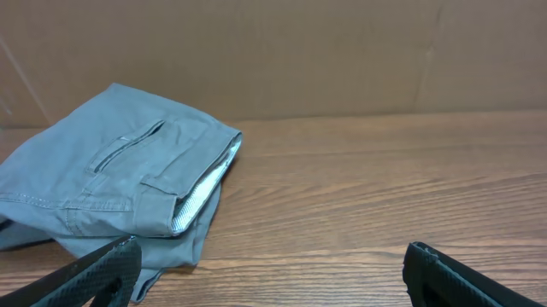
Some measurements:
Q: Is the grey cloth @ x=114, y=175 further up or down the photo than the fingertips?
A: up
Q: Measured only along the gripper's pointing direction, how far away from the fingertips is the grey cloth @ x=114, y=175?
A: roughly 18.9 cm
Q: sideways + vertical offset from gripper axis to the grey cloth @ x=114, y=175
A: left 17.4 cm, then down 8.1 cm
